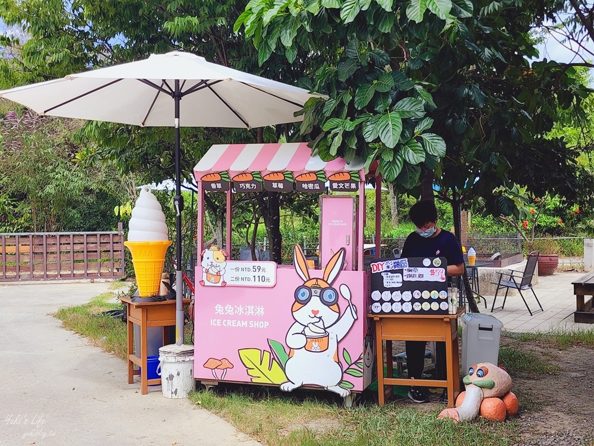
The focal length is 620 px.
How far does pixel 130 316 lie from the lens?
5750mm

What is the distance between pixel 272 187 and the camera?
5.01 m

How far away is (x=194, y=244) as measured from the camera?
11.1 metres

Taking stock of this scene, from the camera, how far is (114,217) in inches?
788

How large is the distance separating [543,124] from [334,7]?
3.30m

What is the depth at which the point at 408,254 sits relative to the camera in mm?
5301

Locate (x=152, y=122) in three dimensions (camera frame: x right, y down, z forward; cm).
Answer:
(-151, -105, 649)

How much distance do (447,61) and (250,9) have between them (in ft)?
5.48

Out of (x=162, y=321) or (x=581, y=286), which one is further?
(x=581, y=286)

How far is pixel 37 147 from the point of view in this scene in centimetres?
1752

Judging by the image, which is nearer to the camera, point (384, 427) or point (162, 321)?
point (384, 427)

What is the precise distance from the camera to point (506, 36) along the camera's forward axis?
5.80 meters

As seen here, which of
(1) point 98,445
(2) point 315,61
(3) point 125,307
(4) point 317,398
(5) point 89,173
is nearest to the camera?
(1) point 98,445

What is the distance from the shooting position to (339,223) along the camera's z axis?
16.1 feet

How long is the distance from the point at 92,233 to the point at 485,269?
10.0 meters

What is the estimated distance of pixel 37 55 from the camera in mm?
7676

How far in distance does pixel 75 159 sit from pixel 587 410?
14865 millimetres

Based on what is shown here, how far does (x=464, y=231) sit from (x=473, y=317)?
466 inches

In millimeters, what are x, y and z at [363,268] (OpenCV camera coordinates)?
(536, 368, 5039)

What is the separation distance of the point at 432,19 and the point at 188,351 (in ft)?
10.7

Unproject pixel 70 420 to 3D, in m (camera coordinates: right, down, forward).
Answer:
(-1.73, 1.50, 4.75)

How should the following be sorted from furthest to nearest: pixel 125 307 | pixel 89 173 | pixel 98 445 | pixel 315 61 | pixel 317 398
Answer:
pixel 89 173 → pixel 125 307 → pixel 315 61 → pixel 317 398 → pixel 98 445

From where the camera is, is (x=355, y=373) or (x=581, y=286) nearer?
(x=355, y=373)
